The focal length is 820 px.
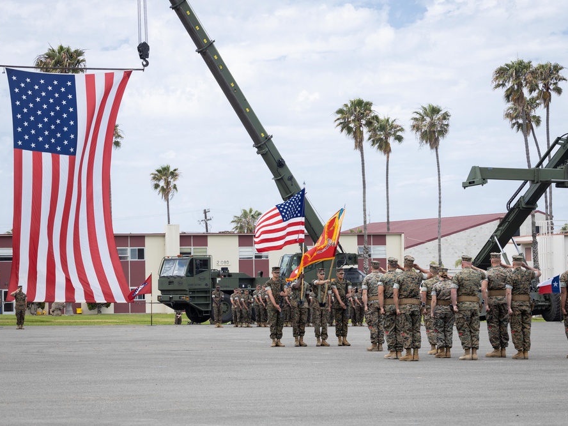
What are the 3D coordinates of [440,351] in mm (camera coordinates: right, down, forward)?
(2952, 2614, 15401)

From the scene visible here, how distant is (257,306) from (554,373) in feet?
66.4

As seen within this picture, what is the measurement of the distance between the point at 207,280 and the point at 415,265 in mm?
19353

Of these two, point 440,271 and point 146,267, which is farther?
point 146,267

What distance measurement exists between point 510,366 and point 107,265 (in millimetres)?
6521

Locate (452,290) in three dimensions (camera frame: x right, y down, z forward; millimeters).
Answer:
(3050, 1403, 14821)

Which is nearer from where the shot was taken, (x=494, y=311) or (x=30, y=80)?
(x=30, y=80)

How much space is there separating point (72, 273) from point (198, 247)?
41.3m

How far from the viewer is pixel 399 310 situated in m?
14.2

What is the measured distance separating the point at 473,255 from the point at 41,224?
61.0m

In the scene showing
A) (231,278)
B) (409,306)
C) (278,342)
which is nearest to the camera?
(409,306)

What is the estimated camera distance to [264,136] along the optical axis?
98.2 ft

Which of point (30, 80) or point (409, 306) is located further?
point (409, 306)

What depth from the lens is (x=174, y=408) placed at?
8406mm

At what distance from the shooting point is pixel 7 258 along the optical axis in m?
51.3

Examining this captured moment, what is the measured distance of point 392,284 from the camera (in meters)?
14.7

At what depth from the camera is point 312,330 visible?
27.2 m

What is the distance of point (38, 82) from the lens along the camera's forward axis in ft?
37.8

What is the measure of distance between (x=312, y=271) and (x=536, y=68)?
26946 millimetres

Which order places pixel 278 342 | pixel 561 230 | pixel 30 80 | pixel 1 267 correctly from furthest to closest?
pixel 561 230
pixel 1 267
pixel 278 342
pixel 30 80

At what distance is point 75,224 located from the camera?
39.8 feet

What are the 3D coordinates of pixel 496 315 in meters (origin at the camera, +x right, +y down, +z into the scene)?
(3.96, 1.90, 15.19)

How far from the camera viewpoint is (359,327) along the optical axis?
30.0 meters
